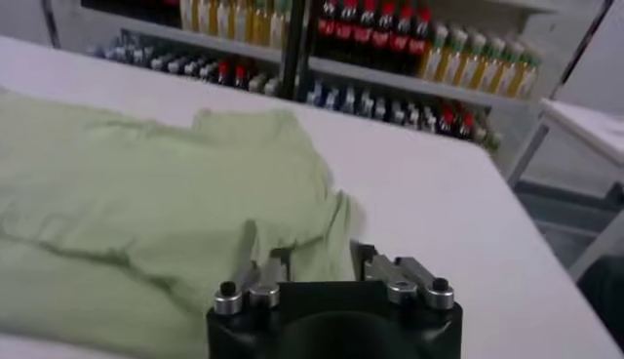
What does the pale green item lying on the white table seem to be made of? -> It seems to be made of soft fabric.
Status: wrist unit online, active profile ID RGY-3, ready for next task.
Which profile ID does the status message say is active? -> RGY-3
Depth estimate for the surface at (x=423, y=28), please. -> 119.1 centimeters
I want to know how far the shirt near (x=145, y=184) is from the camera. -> 38.4 centimeters
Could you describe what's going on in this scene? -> A gripper is reaching over a white table where a pale green piece of cloth lies spread out with some wrinkles. Behind the table, shelves hold rows of drinks with dark and yellowish contents. The picture is slightly blurry.
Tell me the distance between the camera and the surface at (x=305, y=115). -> 61.5 centimeters
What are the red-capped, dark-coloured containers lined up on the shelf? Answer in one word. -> Bottles
